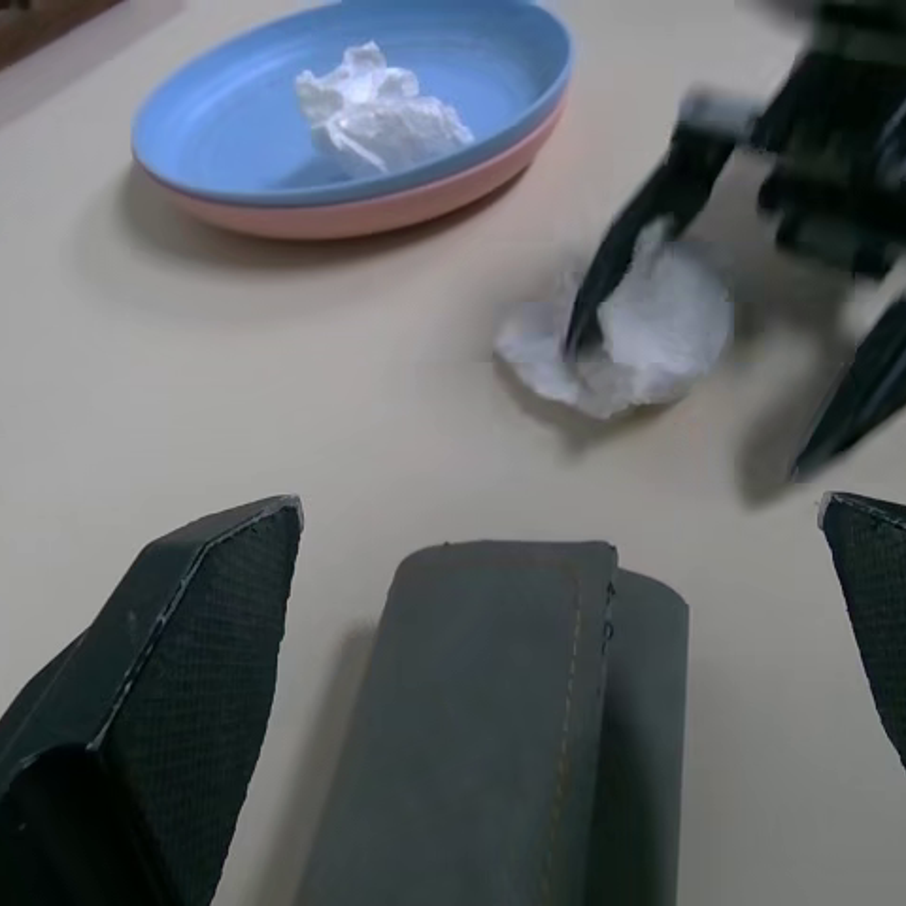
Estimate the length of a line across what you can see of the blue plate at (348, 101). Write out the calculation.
Real span ~ 19.1 cm
Endpoints: (132, 145), (571, 57)
Span in pixels = sqrt((571 - 132)**2 + (145 - 57)**2) = 448 px
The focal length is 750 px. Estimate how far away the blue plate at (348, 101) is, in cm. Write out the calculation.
Depth = focal length * real span / span in pixels = 750 * 19.1 / 448 = 32.0 cm
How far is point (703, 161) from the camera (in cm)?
21.7
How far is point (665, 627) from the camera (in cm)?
14.7
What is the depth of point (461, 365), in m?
0.24
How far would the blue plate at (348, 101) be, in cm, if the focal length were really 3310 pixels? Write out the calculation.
Depth = focal length * real span / span in pixels = 3310 * 19.1 / 448 = 141.1 cm
